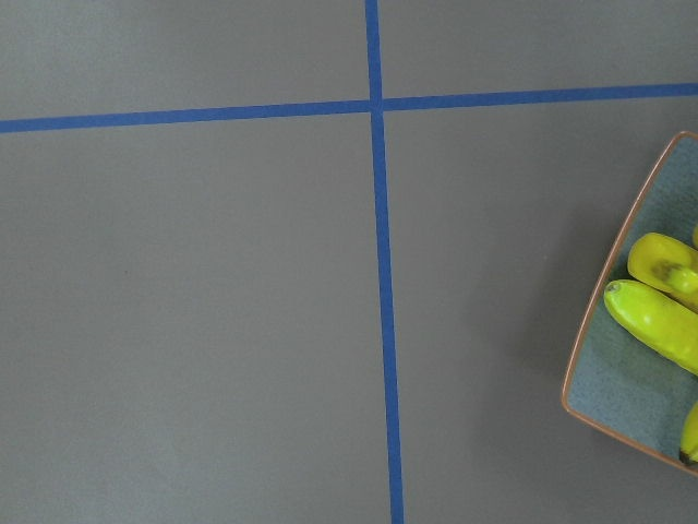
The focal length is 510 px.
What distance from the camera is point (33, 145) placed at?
16.12 inches

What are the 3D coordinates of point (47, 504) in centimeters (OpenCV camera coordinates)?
(-24.4, 19.4, 40.6)

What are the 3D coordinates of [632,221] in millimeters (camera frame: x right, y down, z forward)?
(192, -29, 344)

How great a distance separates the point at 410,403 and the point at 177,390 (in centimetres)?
18.6

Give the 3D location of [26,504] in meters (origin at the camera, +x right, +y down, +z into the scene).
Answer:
(-0.261, 0.195, 0.406)

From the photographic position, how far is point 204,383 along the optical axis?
0.41 meters

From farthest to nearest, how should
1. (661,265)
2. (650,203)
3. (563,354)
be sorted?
(563,354), (650,203), (661,265)

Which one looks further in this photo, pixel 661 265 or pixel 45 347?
pixel 45 347

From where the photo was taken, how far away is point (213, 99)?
40.7 centimetres

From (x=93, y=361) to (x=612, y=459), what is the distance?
0.42 meters

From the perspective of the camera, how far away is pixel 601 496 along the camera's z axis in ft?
1.30

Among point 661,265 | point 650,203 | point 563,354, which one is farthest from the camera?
point 563,354

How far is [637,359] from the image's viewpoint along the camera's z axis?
0.35 meters

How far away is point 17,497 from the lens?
40.7 cm

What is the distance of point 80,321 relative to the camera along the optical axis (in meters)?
0.41

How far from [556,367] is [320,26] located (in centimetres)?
33.0

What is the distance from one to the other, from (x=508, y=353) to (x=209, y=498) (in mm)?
264

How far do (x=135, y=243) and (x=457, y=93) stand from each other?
0.28 m

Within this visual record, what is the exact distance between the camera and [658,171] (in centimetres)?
33.8

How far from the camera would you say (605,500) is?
0.40 meters

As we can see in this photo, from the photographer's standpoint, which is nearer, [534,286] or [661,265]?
[661,265]

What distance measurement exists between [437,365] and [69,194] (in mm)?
326
